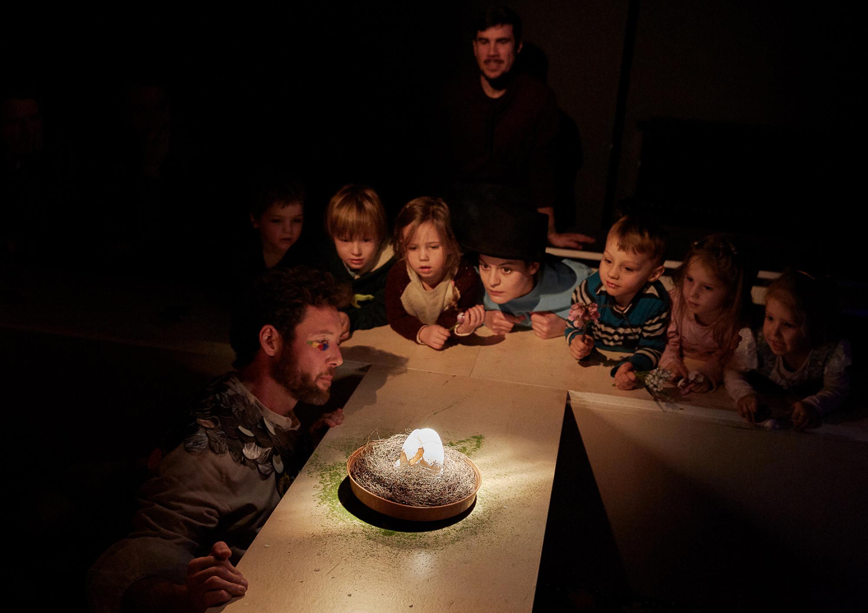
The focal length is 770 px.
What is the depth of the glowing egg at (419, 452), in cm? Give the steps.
Opposite edges: (394, 463), (443, 463)
Real span ≈ 14.6 cm
Apparent span = 443 - 394 = 49 px
Distance = focal length · real span / apparent span = 770 · 14.6 / 49 = 229.4 cm
